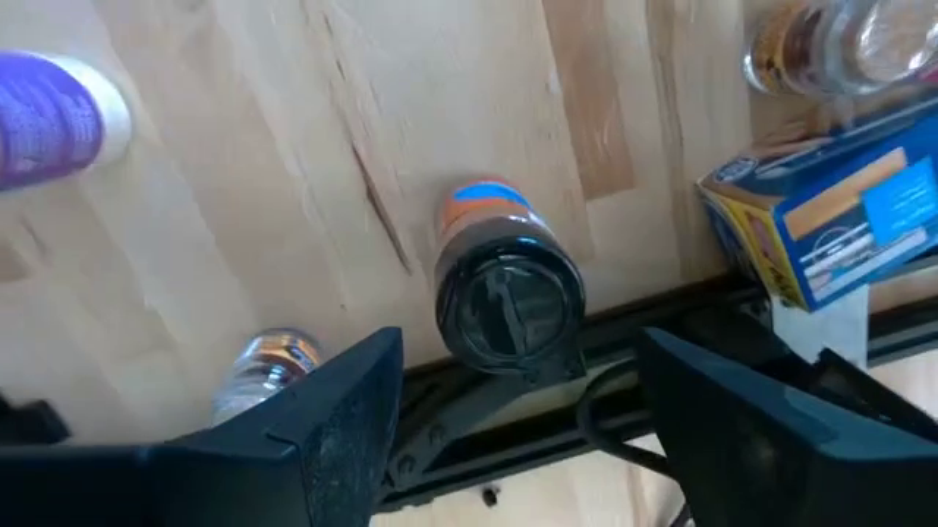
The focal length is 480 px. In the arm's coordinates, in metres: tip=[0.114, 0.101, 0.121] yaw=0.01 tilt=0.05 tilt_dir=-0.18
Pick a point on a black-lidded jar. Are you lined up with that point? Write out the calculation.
Black-lidded jar: pixel (509, 284)
Going straight down, the gripper lands at: (509, 290)
Offset right in the image: about 0.000 m
Offset up in the image: about 0.002 m
Image right, in the arm's axes = (cos(yaw), sin(yaw)) = (cos(0.01), sin(0.01)) = (1.000, 0.010)
Image up, in the arm's axes = (-sin(yaw), cos(yaw)) = (-0.010, 1.000)
Move = offset right * image right + offset up * image up = 0.000 * (1.000, 0.010) + 0.002 * (-0.010, 1.000) = (0.000, 0.002) m
New position = tip + move = (0.114, 0.101) + (0.000, 0.002) = (0.114, 0.103) m
Distance to move = sqrt(0.000^2 + 0.002^2) = 0.002 m
Lined up (within 0.02 m)? 0.002 < 0.02, so yes
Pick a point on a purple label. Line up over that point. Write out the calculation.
Purple label: pixel (50, 116)
Going straight down, the gripper lands at: (509, 290)
Offset right in the image: about -0.156 m
Offset up in the image: about 0.047 m
Image right, in the arm's axes = (cos(yaw), sin(yaw)) = (cos(0.01), sin(0.01)) = (1.000, 0.010)
Image up, in the arm's axes = (-sin(yaw), cos(yaw)) = (-0.010, 1.000)
Move = offset right * image right + offset up * image up = -0.156 * (1.000, 0.010) + 0.047 * (-0.010, 1.000) = (-0.156, 0.045) m
New position = tip + move = (0.114, 0.101) + (-0.156, 0.045) = (-0.042, 0.146) m
Distance to move = sqrt((-0.156)^2 + 0.045^2) = 0.162 m
Already lined up (within 0.02 m)? 0.162 >= 0.02, so no
